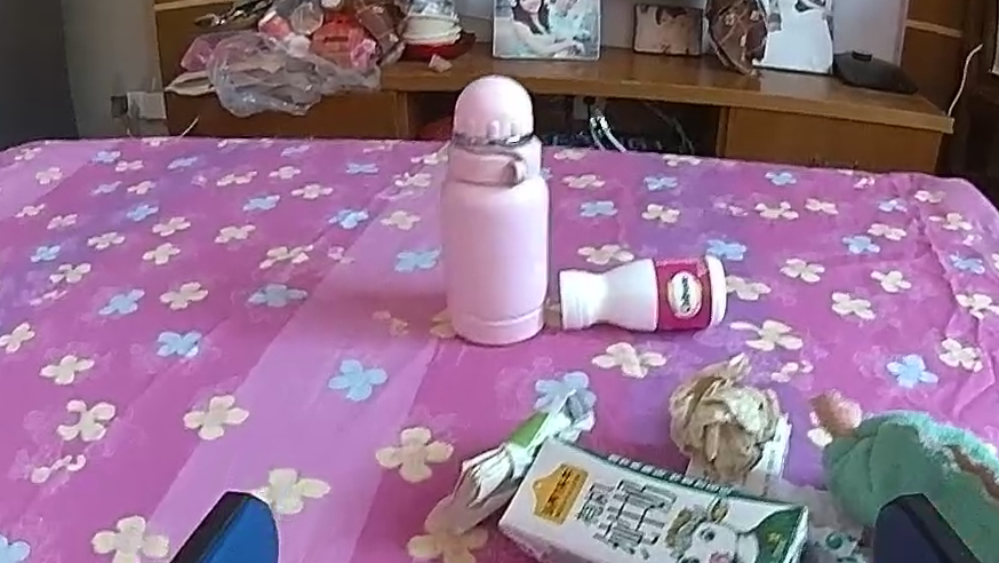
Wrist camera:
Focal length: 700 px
Grasp planning: width of the small white bottle at pixel 644,294?
46 mm.

Roughly how long would you say the small white bottle at pixel 644,294 is?
110 mm.

how wide the pink flask at pixel 492,181 is?
65 mm.

